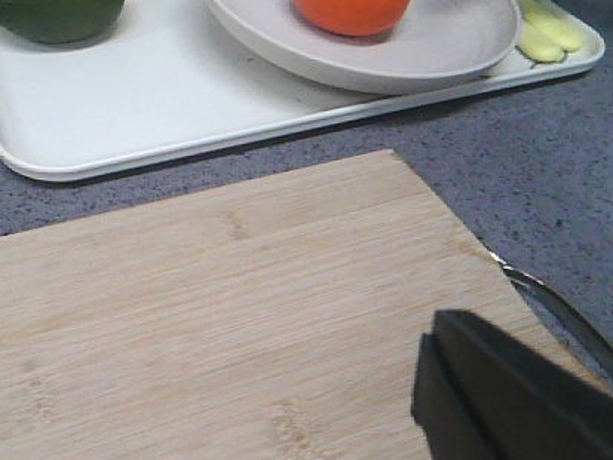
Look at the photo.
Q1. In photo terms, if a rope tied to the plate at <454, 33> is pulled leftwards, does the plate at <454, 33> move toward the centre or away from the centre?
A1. toward the centre

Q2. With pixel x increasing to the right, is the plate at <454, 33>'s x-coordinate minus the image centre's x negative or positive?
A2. positive

